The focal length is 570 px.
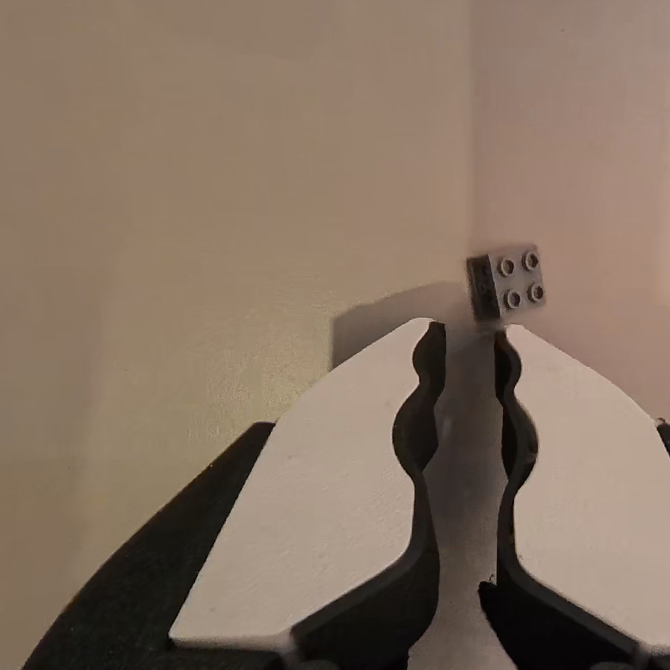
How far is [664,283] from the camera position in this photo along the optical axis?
0.13 metres

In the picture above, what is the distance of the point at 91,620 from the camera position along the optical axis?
0.232 ft

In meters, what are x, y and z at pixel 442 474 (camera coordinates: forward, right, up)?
(0.151, 0.031, -0.039)

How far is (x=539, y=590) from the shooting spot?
6.2 cm

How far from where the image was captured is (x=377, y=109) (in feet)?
0.47

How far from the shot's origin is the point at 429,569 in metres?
0.07

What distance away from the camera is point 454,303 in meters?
0.14

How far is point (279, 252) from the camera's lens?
15.1cm

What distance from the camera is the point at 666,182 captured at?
131 mm

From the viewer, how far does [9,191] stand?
0.526ft
